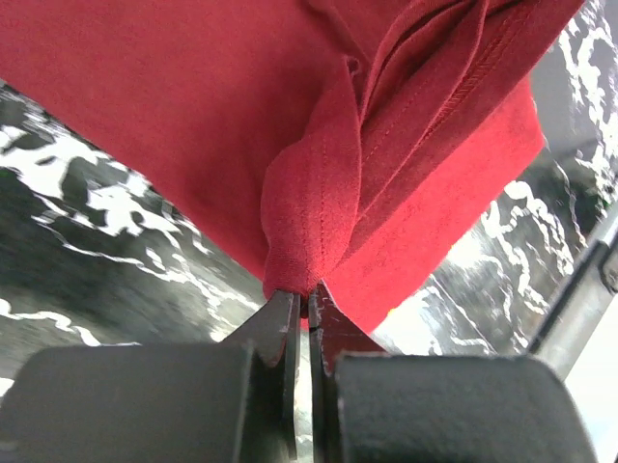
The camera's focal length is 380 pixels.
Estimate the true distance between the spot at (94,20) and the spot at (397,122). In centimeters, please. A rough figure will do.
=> About 14 centimetres
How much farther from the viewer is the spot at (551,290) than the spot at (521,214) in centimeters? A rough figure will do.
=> About 8 centimetres
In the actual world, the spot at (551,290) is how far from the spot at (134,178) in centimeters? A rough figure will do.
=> About 46 centimetres
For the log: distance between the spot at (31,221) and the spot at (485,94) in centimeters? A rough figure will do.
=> About 23 centimetres
